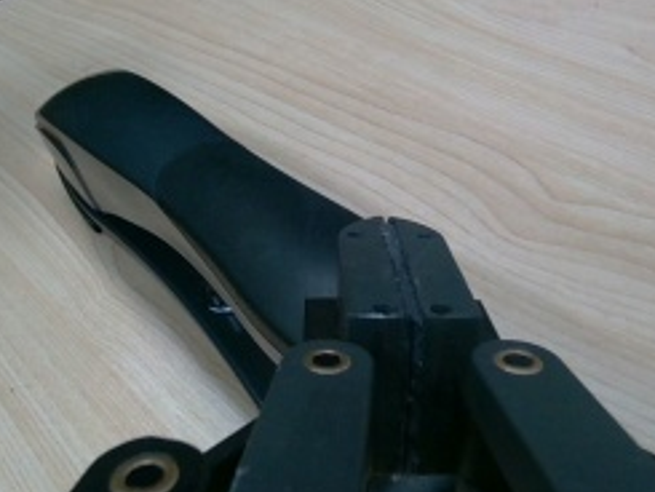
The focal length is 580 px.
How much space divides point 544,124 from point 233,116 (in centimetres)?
15.5

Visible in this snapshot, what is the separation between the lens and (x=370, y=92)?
0.979ft

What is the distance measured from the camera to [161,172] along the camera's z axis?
0.628 feet

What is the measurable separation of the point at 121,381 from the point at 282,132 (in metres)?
0.140

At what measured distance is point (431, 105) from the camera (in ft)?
0.927

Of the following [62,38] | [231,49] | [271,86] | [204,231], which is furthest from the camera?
[62,38]

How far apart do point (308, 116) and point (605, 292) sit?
0.164 meters

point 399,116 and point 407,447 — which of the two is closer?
point 407,447

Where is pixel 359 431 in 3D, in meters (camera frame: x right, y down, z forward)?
(0.003, 0.017, 0.054)

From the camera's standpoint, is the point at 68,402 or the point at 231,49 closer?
the point at 68,402

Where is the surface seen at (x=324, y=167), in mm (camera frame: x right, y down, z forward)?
(-1, -37, 269)

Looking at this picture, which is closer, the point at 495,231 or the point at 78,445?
the point at 78,445

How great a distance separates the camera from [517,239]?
0.735 feet

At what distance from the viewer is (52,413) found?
21.3 centimetres

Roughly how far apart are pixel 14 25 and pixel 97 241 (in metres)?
0.257

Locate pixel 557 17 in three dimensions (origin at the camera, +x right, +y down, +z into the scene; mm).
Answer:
(125, -125, 310)

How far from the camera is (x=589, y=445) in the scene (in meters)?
0.052

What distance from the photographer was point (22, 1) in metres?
0.447

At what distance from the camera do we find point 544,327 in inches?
7.83

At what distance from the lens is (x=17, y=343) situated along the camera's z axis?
0.772ft

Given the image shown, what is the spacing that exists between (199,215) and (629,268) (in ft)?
0.497

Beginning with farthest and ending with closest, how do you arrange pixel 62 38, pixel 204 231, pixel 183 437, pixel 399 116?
pixel 62 38, pixel 399 116, pixel 183 437, pixel 204 231

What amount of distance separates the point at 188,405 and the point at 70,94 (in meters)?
0.130
